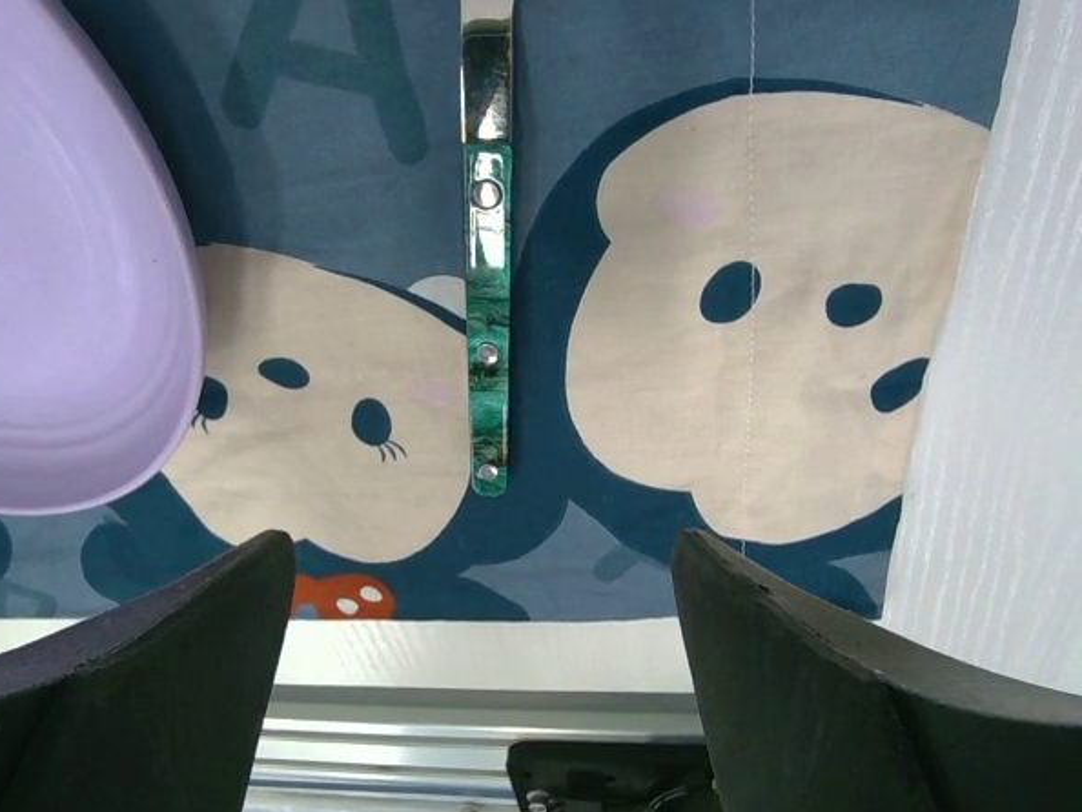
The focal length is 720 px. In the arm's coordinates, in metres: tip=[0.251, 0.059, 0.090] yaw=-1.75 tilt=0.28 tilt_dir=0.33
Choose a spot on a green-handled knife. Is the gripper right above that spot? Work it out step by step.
Green-handled knife: at (485, 68)
Going straight down, the gripper lands at: (520, 361)
Error right in the picture ~ -0.009 m
Error up in the picture ~ 0.079 m
Picture right, in the arm's axes = (cos(yaw), sin(yaw)) = (cos(-1.75), sin(-1.75)) = (-0.178, -0.984)
Picture up, in the arm's axes = (-sin(yaw), cos(yaw)) = (0.984, -0.178)
Move = error right * picture right + error up * picture up = -0.009 * (-0.178, -0.984) + 0.079 * (0.984, -0.178) = (0.079, -0.005) m
New position = tip + move = (0.251, 0.059) + (0.079, -0.005) = (0.330, 0.054) m
Length of the move = sqrt(0.079**2 + (-0.005)**2) = 0.079 m
Lined up (within 0.02 m)? 0.079 >= 0.02, so no
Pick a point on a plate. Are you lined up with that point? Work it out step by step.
Plate: at (59, 301)
Going straight down, the gripper lands at: (520, 361)
Error right in the picture ~ -0.141 m
Error up in the picture ~ 0.010 m
Picture right, in the arm's axes = (cos(yaw), sin(yaw)) = (cos(-1.75), sin(-1.75)) = (-0.178, -0.984)
Picture up, in the arm's axes = (-sin(yaw), cos(yaw)) = (0.984, -0.178)
Move = error right * picture right + error up * picture up = -0.141 * (-0.178, -0.984) + 0.010 * (0.984, -0.178) = (0.035, 0.137) m
New position = tip + move = (0.251, 0.059) + (0.035, 0.137) = (0.286, 0.196) m
Length of the move = sqrt(0.035**2 + 0.137**2) = 0.141 m
Lined up (within 0.02 m)? 0.141 >= 0.02, so no
